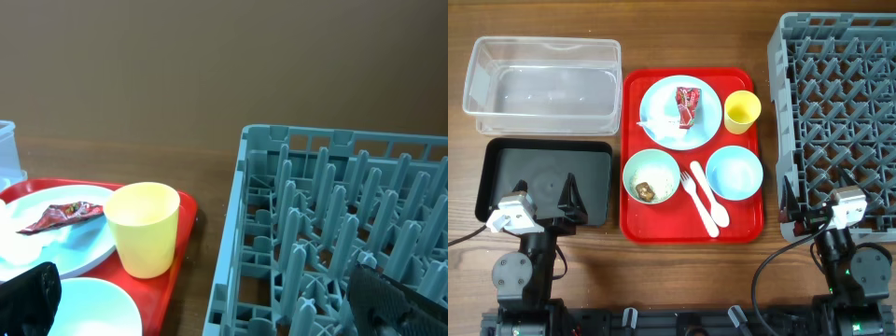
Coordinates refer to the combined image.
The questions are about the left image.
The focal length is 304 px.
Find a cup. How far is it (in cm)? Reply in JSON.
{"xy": [144, 227], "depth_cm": 28.0}
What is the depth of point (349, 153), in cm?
45.5
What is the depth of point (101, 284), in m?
0.263
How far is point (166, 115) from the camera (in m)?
0.615
